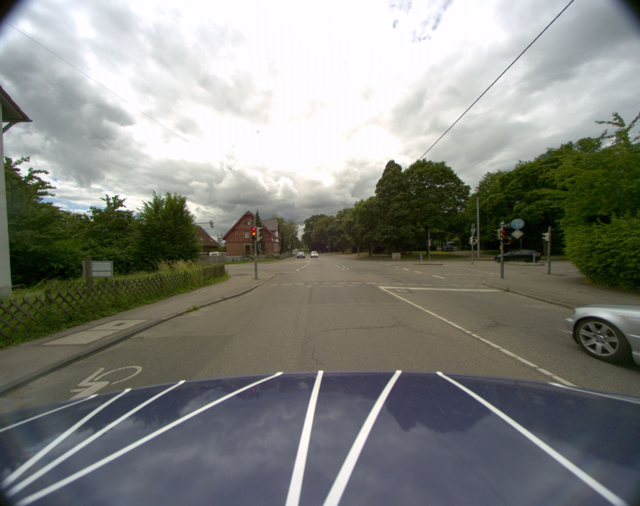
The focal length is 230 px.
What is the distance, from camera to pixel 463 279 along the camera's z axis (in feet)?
42.6

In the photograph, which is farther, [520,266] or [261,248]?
[261,248]

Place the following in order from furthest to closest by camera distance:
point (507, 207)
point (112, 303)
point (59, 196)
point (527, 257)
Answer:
point (507, 207) → point (527, 257) → point (59, 196) → point (112, 303)

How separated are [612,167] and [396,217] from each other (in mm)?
26756

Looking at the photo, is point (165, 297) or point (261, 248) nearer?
point (165, 297)

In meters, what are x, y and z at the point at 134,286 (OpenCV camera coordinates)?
(-5.71, 1.03, 7.13)

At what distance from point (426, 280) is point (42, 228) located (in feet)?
79.1

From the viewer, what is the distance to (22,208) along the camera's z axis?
13.6 meters

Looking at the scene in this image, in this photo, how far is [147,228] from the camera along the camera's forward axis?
1823 centimetres

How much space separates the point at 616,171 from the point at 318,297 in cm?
1525

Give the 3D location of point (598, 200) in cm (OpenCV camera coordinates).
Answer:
(1368, -256, 1125)

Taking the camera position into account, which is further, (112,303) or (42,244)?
(42,244)

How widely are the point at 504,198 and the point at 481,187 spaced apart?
17879mm

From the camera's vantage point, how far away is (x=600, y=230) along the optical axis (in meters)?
9.62

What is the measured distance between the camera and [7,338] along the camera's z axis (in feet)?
13.8

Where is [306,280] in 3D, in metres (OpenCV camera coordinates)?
(-0.78, 1.67, 13.95)

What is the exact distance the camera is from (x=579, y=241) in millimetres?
10590

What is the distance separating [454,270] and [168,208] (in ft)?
76.5

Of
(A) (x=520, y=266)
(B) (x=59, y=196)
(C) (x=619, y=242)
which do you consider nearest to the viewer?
(C) (x=619, y=242)

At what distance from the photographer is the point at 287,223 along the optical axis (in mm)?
64510

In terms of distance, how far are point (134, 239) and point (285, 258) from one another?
3294 centimetres

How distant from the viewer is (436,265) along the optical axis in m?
21.9

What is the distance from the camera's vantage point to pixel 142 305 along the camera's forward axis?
7.24m
